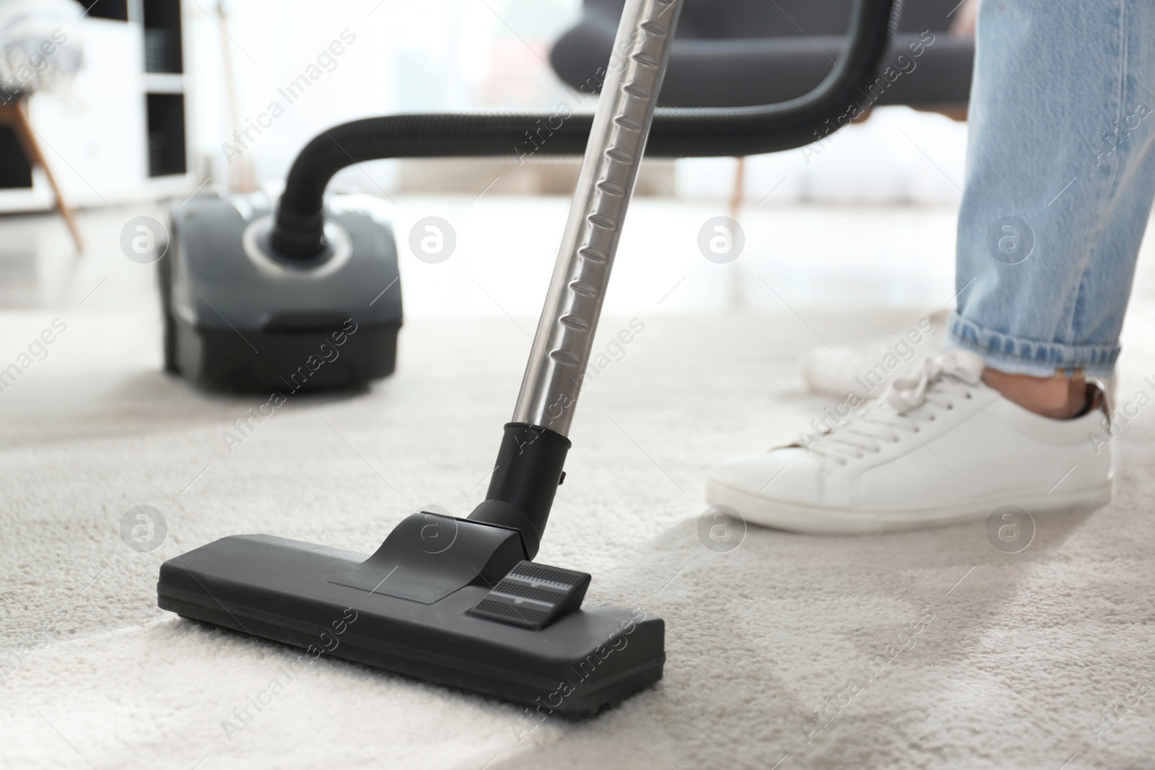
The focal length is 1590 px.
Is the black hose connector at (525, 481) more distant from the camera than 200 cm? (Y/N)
N

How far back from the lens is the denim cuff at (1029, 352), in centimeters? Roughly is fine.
110

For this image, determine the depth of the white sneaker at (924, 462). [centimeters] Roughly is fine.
110

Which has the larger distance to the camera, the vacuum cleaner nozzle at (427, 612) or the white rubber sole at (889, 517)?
white rubber sole

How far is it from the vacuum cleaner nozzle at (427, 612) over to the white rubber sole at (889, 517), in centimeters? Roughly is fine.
38

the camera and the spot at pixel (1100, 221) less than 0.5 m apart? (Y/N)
N

